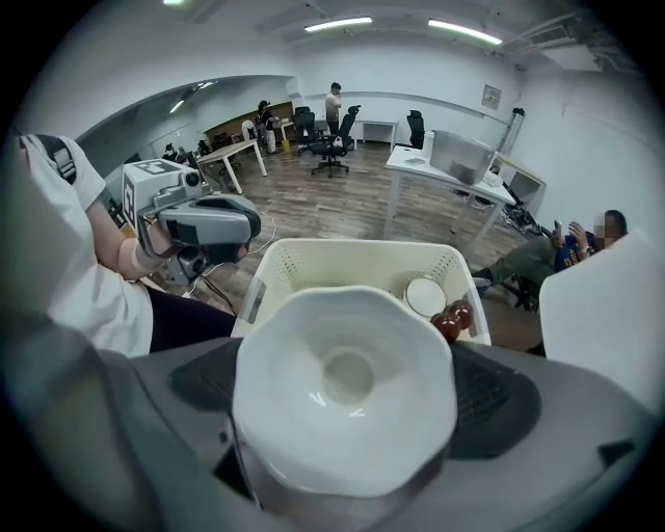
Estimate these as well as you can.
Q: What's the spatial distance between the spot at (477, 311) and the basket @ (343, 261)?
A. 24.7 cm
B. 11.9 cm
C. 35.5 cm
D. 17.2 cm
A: A. 24.7 cm
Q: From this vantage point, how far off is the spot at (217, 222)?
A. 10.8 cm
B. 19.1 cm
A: A. 10.8 cm
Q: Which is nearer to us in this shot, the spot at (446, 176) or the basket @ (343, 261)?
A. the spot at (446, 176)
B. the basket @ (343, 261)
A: B. the basket @ (343, 261)
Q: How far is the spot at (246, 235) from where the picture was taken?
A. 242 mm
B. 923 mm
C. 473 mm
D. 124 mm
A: D. 124 mm
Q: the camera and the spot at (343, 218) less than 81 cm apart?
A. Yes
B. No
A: B. No
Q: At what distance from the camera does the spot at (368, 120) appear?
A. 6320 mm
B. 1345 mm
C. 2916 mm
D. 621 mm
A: C. 2916 mm
